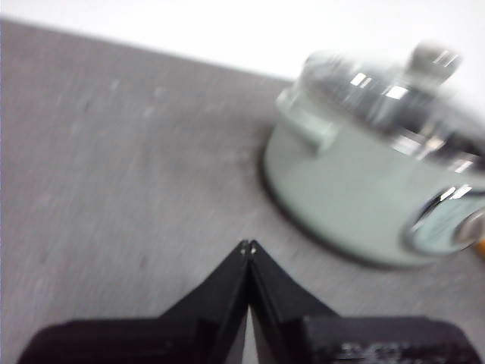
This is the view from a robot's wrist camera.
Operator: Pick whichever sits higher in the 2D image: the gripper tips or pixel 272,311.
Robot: the gripper tips
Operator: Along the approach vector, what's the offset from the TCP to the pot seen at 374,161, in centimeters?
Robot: 16.5 centimeters
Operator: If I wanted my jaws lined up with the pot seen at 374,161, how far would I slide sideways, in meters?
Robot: right 0.107 meters
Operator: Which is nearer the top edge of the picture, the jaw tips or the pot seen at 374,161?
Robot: the pot seen at 374,161
